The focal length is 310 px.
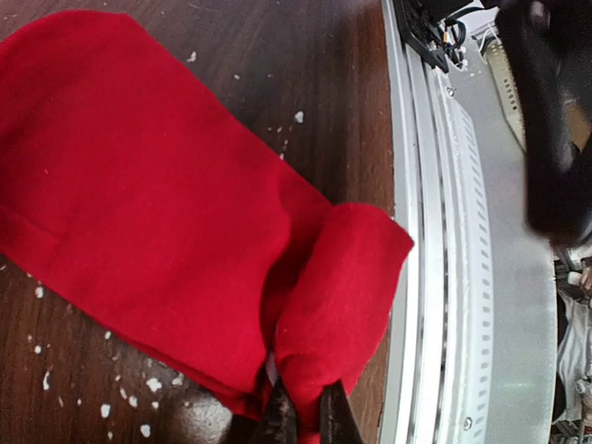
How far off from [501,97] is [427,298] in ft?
1.56

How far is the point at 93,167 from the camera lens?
0.07 meters

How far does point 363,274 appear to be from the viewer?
0.318 feet

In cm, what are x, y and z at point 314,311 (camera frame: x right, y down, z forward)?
(0.3, 2.3, 8.5)

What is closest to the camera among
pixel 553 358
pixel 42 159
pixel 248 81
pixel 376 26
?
pixel 42 159

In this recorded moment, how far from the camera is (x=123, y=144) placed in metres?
0.07

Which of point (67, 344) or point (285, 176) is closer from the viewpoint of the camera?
point (67, 344)

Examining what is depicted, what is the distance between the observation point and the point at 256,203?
9.8 centimetres

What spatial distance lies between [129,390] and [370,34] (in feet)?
0.82

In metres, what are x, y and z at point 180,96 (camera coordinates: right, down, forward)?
(-0.040, -0.043, 0.089)

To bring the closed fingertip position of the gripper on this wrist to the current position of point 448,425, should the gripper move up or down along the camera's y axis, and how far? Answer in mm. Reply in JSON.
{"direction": "down", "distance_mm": 72}

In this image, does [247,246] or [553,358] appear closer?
[247,246]

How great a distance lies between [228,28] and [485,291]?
0.25 metres

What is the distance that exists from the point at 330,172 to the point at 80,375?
0.12 meters

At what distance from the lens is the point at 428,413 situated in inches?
5.83

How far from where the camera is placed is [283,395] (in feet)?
0.25

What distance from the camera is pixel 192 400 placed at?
8.1 centimetres

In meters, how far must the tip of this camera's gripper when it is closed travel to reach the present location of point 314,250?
0.05

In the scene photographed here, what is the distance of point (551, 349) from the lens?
405mm

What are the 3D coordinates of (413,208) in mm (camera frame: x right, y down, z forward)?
(64, -13, 174)

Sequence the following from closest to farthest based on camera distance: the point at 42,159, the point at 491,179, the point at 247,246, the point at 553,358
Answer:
the point at 42,159, the point at 247,246, the point at 491,179, the point at 553,358

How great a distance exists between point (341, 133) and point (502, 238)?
227mm

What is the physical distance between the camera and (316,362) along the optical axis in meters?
0.08

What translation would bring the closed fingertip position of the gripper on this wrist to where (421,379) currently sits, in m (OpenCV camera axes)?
(0.063, 0.029, 0.056)

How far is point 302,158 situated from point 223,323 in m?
0.08

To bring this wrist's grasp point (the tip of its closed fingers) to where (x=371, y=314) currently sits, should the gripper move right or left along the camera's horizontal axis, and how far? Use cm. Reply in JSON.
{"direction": "right", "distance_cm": 2.0}

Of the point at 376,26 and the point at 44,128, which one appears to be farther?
the point at 376,26
